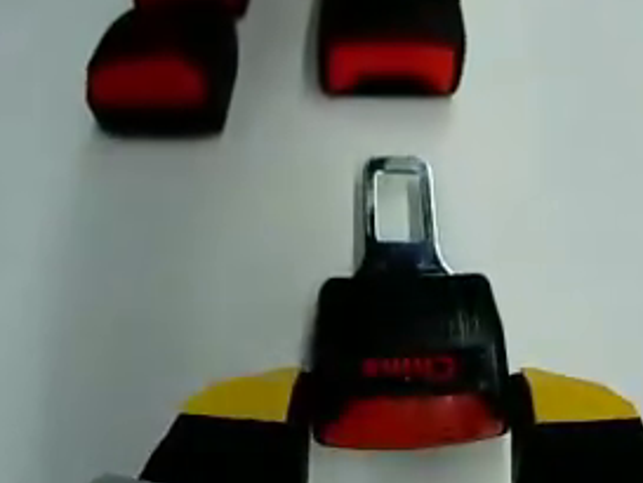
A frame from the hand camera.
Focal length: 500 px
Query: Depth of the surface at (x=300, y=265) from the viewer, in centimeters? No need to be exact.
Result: Approximately 16 centimeters.
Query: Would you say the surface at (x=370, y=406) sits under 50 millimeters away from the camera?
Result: no
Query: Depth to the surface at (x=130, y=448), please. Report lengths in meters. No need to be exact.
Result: Somewhere near 0.14 meters.
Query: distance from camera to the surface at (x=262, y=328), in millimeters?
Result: Somewhere near 155 millimeters.
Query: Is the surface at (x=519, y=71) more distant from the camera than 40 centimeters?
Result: no
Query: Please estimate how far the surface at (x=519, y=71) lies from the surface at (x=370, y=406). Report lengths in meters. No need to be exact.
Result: Looks like 0.14 meters.
